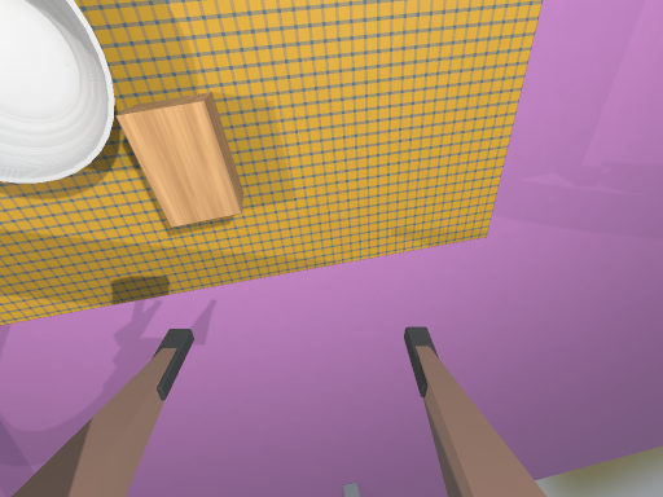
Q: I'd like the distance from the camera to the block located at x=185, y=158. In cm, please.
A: 20.5
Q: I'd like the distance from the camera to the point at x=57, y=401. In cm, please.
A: 144.1
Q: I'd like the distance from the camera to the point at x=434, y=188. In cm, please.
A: 29.9
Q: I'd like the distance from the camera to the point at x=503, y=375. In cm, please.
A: 206.9
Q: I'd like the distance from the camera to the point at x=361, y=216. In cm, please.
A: 30.2
